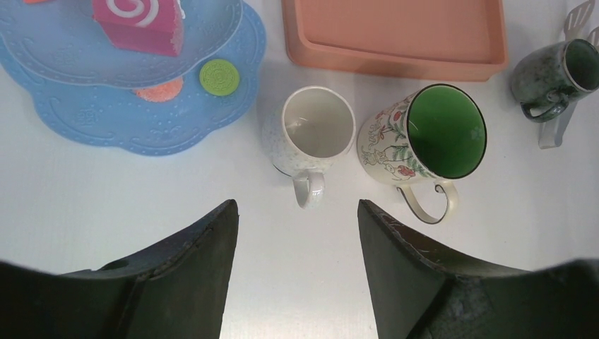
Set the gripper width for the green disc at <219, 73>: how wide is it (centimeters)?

4.6 centimeters

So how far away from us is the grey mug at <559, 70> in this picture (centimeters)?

41.7 centimeters

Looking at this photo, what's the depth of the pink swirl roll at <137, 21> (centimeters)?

21.5 centimeters

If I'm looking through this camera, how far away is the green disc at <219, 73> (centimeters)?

35.4 centimeters

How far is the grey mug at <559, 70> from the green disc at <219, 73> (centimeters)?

45.8 centimeters

